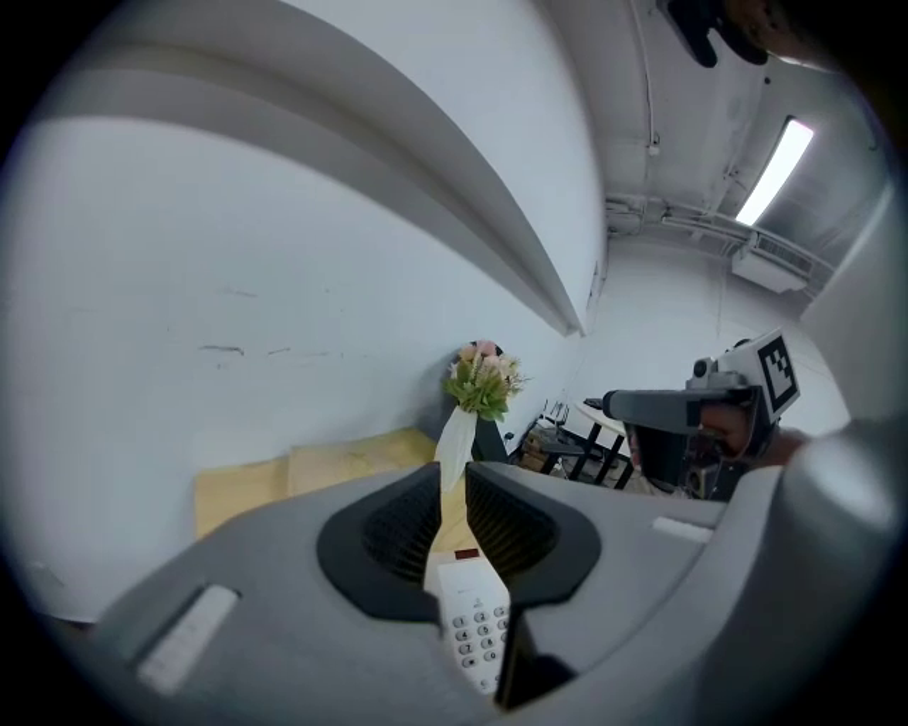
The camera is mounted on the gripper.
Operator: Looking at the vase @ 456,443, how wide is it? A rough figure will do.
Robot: 3 in
